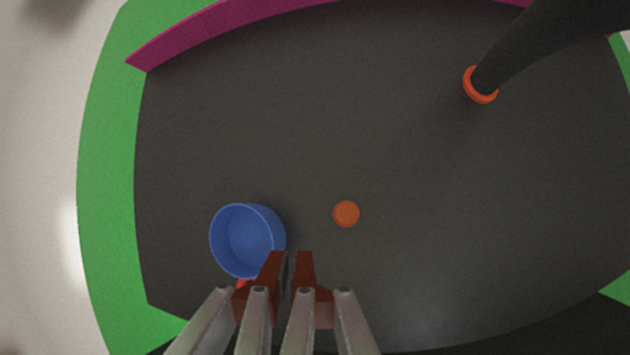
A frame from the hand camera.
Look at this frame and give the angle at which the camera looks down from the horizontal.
75 degrees

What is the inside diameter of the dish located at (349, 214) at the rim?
50 mm

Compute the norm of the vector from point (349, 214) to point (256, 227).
214 mm

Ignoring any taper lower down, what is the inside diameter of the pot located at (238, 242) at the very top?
154 mm

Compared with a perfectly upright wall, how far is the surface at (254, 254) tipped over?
90 degrees

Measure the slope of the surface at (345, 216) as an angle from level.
0 degrees

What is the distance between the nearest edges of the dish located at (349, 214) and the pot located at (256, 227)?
114 mm

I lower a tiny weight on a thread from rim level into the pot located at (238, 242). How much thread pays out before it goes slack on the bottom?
67 mm

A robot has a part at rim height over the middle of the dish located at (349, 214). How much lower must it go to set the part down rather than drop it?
8 mm

